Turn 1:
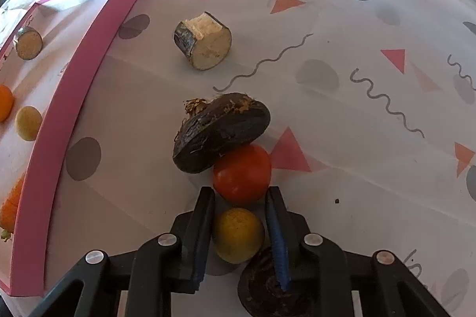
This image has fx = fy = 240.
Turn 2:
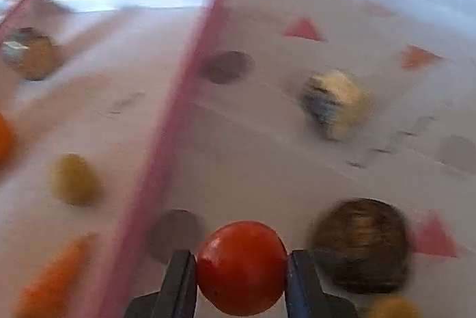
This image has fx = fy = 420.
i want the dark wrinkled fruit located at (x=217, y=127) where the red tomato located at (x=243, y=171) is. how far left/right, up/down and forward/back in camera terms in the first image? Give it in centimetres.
1.2 centimeters right / 2.1 centimeters down / 0.6 centimeters forward

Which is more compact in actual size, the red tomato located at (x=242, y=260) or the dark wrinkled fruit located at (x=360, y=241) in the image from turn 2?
the red tomato

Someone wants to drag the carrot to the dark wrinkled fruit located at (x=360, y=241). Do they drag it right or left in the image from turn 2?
right

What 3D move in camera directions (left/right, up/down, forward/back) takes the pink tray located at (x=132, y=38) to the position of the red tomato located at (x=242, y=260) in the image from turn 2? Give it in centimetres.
8.3 centimeters right / 11.5 centimeters down / 19.9 centimeters back

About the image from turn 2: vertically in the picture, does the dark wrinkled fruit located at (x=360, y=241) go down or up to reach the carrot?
down

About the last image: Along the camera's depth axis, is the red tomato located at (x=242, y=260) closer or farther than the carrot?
closer

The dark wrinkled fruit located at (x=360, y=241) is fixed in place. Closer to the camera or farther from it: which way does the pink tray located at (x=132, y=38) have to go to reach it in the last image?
closer

